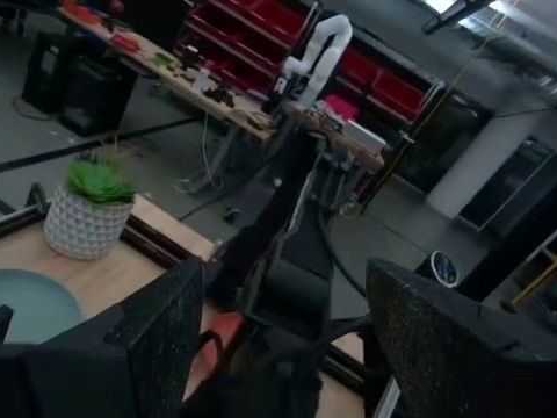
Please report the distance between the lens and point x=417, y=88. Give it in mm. Close to 4523 mm.
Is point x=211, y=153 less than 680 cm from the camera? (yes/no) yes
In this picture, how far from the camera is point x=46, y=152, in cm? Looks like 250.1 cm.
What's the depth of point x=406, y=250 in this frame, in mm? Maybe 4606 mm.
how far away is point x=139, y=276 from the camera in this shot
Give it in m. I'd say 0.713 m.
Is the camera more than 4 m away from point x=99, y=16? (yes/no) no
